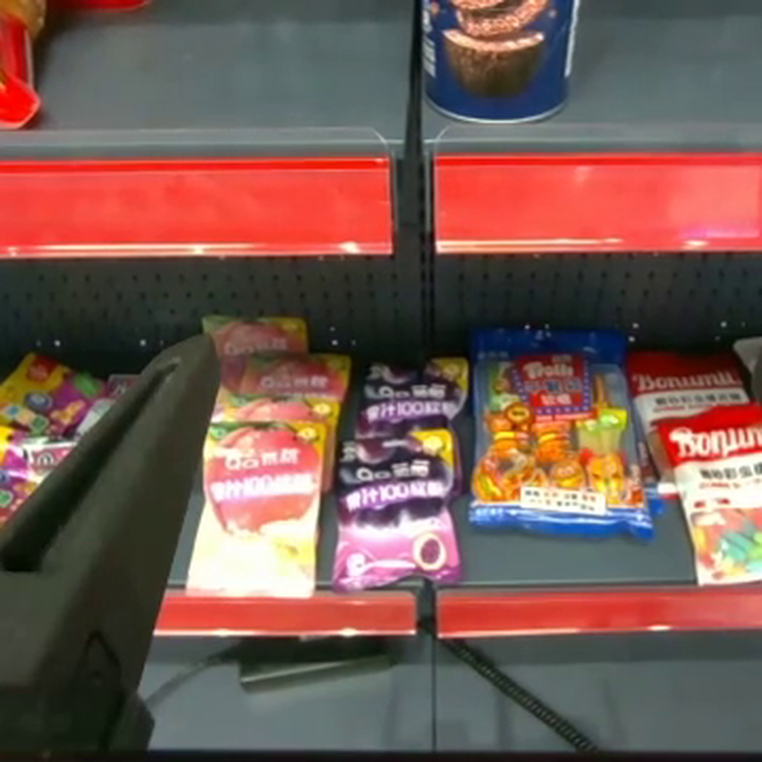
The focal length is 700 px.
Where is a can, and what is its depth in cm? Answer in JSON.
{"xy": [498, 43], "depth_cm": 27.5}
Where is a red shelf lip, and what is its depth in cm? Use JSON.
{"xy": [528, 202], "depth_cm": 28.9}
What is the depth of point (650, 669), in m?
0.93
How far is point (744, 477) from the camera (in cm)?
62.5
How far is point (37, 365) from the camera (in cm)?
76.7
